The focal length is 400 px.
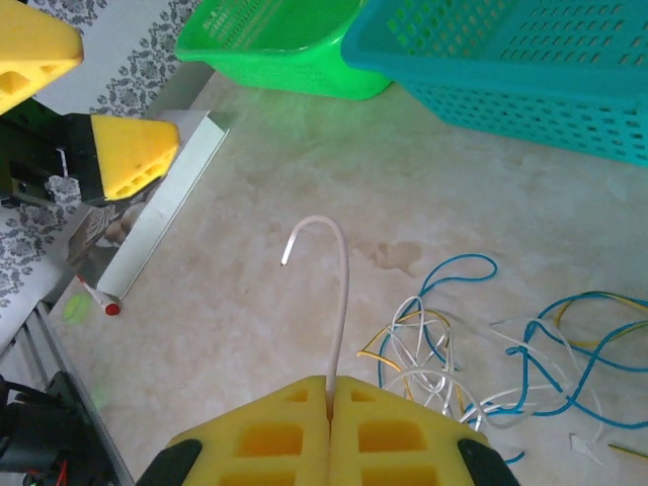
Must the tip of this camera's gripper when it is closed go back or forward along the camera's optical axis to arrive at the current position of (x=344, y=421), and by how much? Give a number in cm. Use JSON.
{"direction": "back", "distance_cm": 2.4}

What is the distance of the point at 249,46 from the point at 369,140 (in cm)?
34.4

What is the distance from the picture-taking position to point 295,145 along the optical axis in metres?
0.449

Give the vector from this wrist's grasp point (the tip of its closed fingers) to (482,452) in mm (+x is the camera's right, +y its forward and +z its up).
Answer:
(24, -33, 4)

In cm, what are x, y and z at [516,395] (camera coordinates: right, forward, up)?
(10.7, 22.0, -8.2)

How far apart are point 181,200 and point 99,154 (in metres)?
0.274

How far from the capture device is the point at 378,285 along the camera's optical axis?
30.4 centimetres

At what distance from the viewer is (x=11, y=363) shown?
60.3 cm

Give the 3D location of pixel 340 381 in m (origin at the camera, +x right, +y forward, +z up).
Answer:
(0.004, 0.087, -0.029)

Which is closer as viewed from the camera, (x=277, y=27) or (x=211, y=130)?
(x=211, y=130)

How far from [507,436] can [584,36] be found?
0.290m

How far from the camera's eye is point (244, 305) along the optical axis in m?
0.376

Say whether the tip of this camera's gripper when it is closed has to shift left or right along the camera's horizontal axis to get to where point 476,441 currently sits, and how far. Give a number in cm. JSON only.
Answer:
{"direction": "right", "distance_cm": 2.4}

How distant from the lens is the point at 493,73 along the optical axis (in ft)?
0.643

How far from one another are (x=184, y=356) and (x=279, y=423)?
35.1 cm

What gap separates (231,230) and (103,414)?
0.238 metres

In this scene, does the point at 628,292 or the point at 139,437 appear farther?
the point at 139,437

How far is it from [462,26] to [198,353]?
1.219 ft

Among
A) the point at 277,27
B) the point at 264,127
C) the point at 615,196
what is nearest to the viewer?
the point at 615,196

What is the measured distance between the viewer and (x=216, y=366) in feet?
1.180

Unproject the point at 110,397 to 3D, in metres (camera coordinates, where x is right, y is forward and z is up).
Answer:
(-0.231, 0.426, -0.162)

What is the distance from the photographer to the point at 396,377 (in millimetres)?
261

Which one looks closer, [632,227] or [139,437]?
[632,227]

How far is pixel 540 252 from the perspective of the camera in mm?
248

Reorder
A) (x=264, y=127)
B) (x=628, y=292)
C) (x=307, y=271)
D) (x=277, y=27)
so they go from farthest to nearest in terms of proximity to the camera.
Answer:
(x=277, y=27) → (x=264, y=127) → (x=307, y=271) → (x=628, y=292)

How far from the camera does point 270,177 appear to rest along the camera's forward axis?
44.7 centimetres

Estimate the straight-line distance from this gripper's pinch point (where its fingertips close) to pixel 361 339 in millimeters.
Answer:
201
